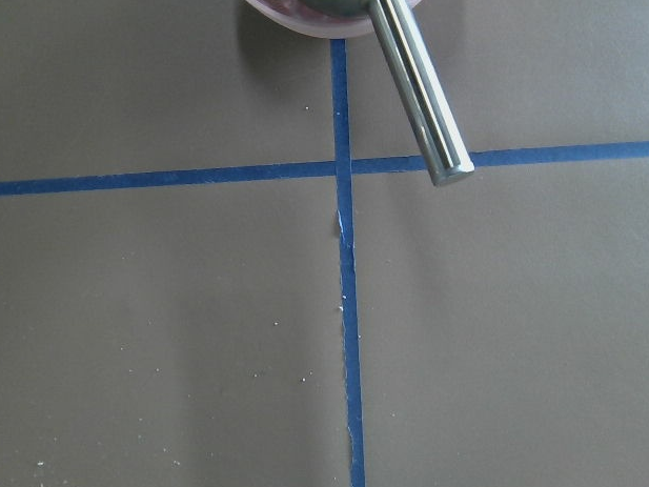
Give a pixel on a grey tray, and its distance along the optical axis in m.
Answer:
The camera can't see the grey tray from here.
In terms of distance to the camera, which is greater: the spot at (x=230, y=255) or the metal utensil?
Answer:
the spot at (x=230, y=255)
